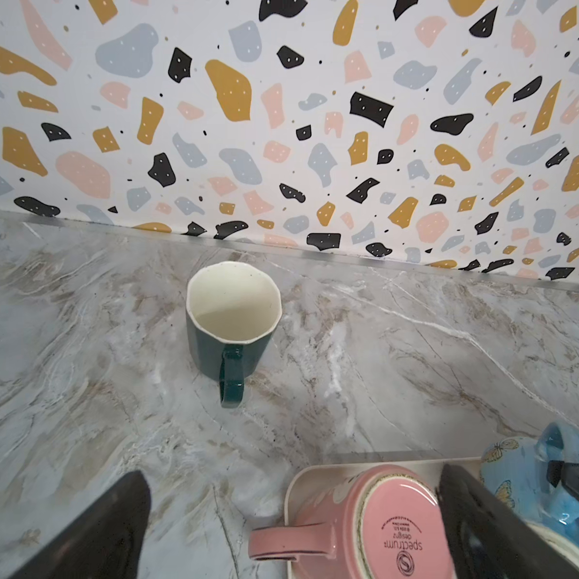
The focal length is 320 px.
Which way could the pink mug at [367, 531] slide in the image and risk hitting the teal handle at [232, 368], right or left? Left.
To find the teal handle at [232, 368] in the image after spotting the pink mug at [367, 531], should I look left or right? Left.
